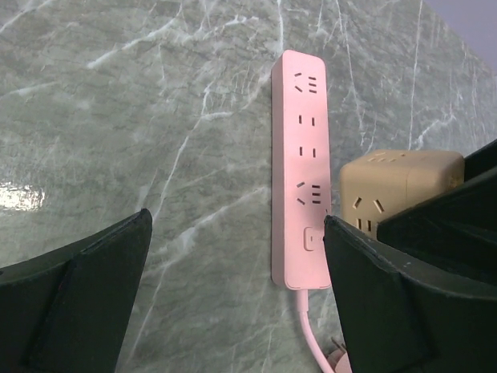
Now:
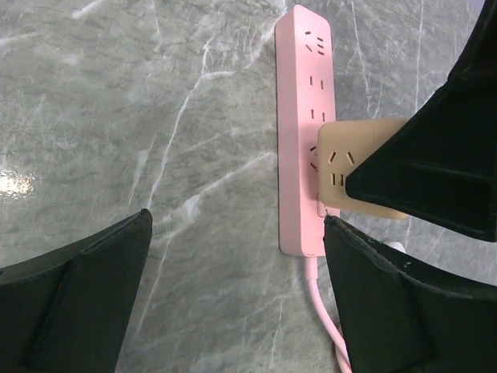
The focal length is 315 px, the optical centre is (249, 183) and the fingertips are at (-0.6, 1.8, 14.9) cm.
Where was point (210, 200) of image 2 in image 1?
[205, 233]
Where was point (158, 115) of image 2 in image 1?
[159, 154]
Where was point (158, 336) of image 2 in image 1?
[149, 362]
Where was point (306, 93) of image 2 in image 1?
[294, 131]
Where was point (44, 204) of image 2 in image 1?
[52, 235]
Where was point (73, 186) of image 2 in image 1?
[79, 219]
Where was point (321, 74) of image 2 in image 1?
[312, 112]
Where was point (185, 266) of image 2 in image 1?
[178, 295]
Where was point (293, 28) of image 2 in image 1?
[282, 71]
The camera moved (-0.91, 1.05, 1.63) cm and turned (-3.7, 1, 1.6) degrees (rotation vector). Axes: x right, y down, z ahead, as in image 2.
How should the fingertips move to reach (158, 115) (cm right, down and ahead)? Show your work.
Match in image 1: (159, 154)
Lens distortion: small
Without the rotation = (159, 154) rotated by (3.7, -1, -1.6) degrees = (151, 136)
Shift in y = 136 - 115 = 21 px
Pixels from centre = 136 - 183 = -47 px
Depth = (focal length · move down - pixels from centre · move ahead) / shift = (315 · 1.05 - (-47) · 1.63) / 21 = (330.75 - (-76.61)) / 21 = 407.36 / 21 = 19.4 cm
Right of the camera = (x - centre x) · depth / focal length = (158 - 249) · 19.4 / 315 = -5.6 cm
Down from the camera = (y - centre y) · depth / focal length = (115 - 183) · 19.4 / 315 = -4.2 cm
From the fingertips = (right, down, depth) - fingertips = (-5.6, -4.2, 19.4) - (-0.6, 1.8, 14.9) = (-5.0, -6.0, 4.5) cm
If I closed now, would that point be between the fingertips? no
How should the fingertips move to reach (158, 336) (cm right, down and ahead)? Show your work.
Match in image 1: (149, 362)
Lens distortion: small
Without the rotation = (149, 362) rotated by (3.7, -1, -1.6) degrees = (151, 340)
Shift in x = 151 - 158 = -7 px, too small to triangulate
Estimated depth ≈ 18.3 cm
Right of the camera = (x - centre x) · depth / focal length = (158 - 249) · 18.3 / 315 = -5.3 cm
Down from the camera = (y - centre y) · depth / focal length = (336 - 183) · 18.3 / 315 = 8.9 cm
From the fingertips = (right, down, depth) - fingertips = (-5.3, 8.9, 18.3) - (-0.6, 1.8, 14.9) = (-4.7, 7.1, 3.4) cm
If I closed now, would that point be between the fingertips? no
